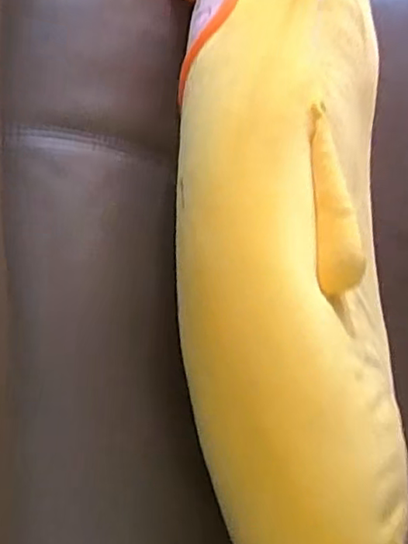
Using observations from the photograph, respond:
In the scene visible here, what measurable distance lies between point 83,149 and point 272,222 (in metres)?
0.18

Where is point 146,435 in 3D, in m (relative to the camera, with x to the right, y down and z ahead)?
(-0.058, 0.164, 0.586)

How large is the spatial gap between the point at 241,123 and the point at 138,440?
0.33 m

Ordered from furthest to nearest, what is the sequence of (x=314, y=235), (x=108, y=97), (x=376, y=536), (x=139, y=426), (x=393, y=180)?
(x=393, y=180) → (x=139, y=426) → (x=108, y=97) → (x=314, y=235) → (x=376, y=536)

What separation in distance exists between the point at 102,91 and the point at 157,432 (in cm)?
33.2

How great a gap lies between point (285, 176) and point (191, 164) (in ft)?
0.24

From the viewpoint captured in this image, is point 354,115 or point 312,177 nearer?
point 312,177

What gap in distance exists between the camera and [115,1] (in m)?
0.54

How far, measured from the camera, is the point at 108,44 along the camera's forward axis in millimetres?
526

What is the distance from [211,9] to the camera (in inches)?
20.07

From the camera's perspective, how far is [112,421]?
0.58 m

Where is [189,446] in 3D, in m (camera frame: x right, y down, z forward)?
(-0.014, 0.179, 0.596)

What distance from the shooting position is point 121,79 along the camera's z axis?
528 millimetres

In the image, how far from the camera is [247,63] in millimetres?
455

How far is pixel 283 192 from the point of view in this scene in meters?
0.41

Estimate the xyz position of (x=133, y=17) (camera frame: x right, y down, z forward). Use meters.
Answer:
(-0.066, -0.237, 0.546)

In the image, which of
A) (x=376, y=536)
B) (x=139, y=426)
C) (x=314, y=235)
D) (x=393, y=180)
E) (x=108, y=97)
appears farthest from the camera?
(x=393, y=180)

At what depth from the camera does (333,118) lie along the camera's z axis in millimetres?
520

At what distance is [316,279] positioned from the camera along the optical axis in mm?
411

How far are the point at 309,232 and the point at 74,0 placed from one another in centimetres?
29.7

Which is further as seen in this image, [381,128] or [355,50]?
[381,128]

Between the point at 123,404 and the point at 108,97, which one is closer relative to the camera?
the point at 108,97

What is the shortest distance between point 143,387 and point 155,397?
0.02m
